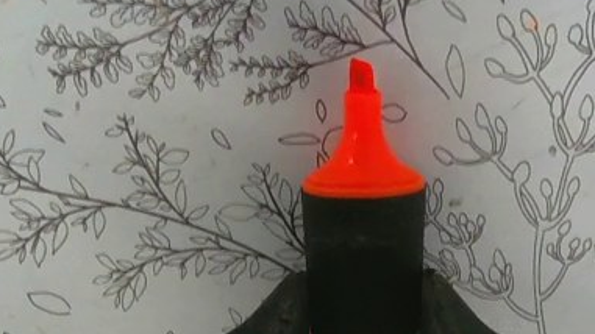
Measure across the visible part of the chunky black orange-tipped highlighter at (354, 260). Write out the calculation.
Real size ≈ 2.6 cm
Endpoints: (306, 260), (422, 260)
Apparent size = 422 - 306 = 116 px
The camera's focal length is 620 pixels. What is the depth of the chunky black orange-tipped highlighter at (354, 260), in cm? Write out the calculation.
Distance from the camera = focal length × real size / apparent size = 620 × 2.6 / 116 = 13.9 cm
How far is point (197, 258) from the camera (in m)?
0.149
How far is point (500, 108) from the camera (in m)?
0.142
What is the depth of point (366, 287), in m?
0.136
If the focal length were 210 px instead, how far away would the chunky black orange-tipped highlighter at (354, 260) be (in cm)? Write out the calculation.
Distance from the camera = focal length × real size / apparent size = 210 × 2.6 / 116 = 4.7 cm
